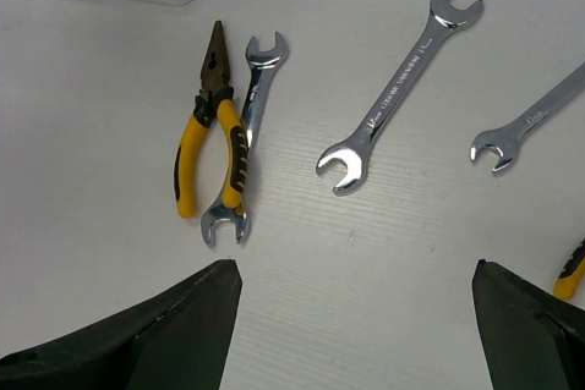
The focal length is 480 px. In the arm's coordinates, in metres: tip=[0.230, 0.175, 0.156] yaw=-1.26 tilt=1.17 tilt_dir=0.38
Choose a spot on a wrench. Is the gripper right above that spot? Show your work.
Wrench: at (247, 121)
Spot straight below the gripper: (401, 315)
Offset right in the picture ≈ -0.108 m
Offset up in the picture ≈ 0.141 m
Picture right, in the arm's axes = (cos(yaw), sin(yaw)) = (cos(-1.26), sin(-1.26)) = (0.306, -0.952)
Picture up, in the arm's axes = (-sin(yaw), cos(yaw)) = (0.952, 0.306)
Move = offset right × picture right + offset up × picture up = -0.108 × (0.306, -0.952) + 0.141 × (0.952, 0.306) = (0.101, 0.146) m
New position = tip + move = (0.230, 0.175) + (0.101, 0.146) = (0.331, 0.321) m
Length of the move = √(0.101² + 0.146²) = 0.178 m
Lined up (within 0.02 m)? 0.178 ≥ 0.02, so no
